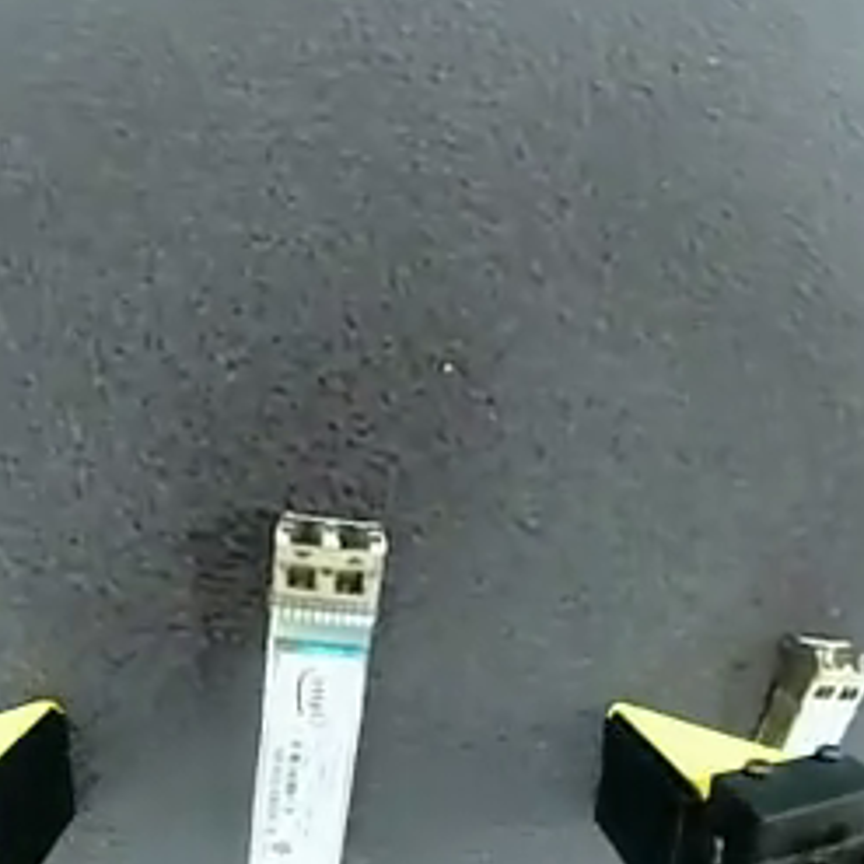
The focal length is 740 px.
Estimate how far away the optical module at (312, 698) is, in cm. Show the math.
Actual size ≈ 1.3 cm
Endpoints: (263, 693), (360, 704)
Size in pixels = √((360 − 263)² + (704 − 693)²) = 98 px
Depth = focal length × actual size / size in pixels = 740 × 1.3 / 98 = 9.8 cm
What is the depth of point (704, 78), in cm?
9.9
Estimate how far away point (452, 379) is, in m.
0.102
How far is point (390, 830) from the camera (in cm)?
10.6
